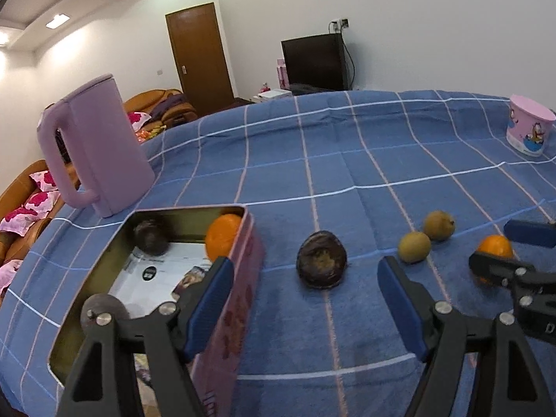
will need to grip the dark round fruit located at 321,259, how wide is it
(in centimeters)
Answer:
3.6 cm
the dark round fruit located at 321,259 or the pink kettle nearer to camera
Answer:
the dark round fruit
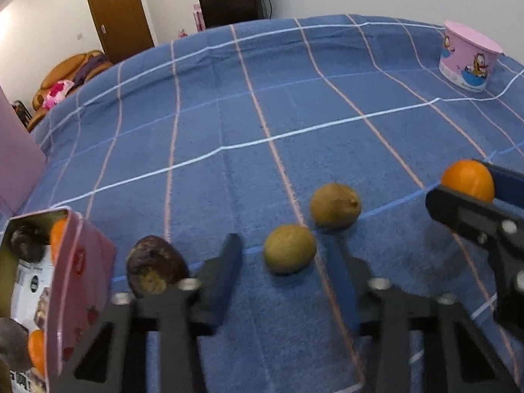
will need to grip the brownish-green fruit located at 289,247, how wide is it
(in centimeters)
Answer:
2.7 cm
the brownish-green fruit located at 289,247 or the pink tin located at 468,73 nearer to camera
Answer:
the brownish-green fruit
